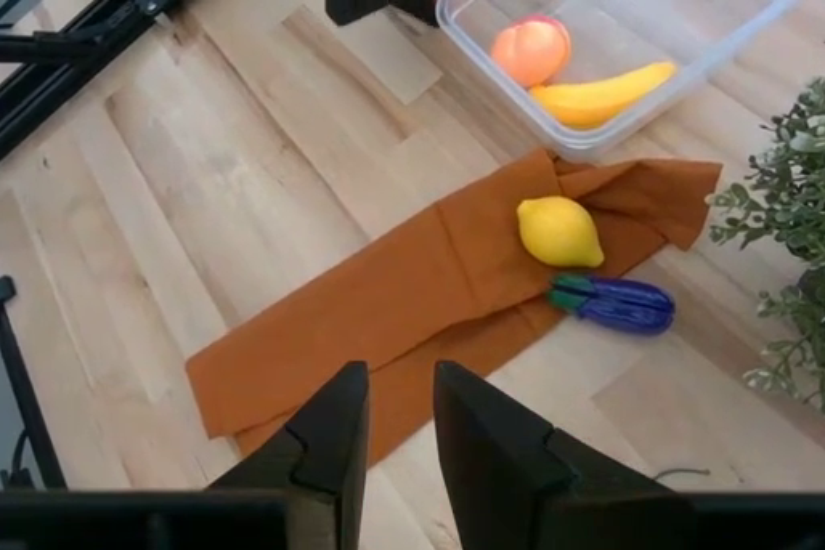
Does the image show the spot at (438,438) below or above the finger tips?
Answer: The spot at (438,438) appears below the finger tips in the image.
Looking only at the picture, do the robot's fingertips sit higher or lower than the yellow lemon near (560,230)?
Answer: In the picture, the robot's fingertips appear lower than the yellow lemon near (560,230).
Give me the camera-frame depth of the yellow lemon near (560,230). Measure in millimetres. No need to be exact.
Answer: The camera is 335 mm from the yellow lemon near (560,230).
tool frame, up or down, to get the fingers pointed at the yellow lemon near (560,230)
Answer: In the gripper's own frame, pointing straight at the yellow lemon near (560,230) requires the gripper to move down.
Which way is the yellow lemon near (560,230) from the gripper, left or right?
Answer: From what I can see, right.
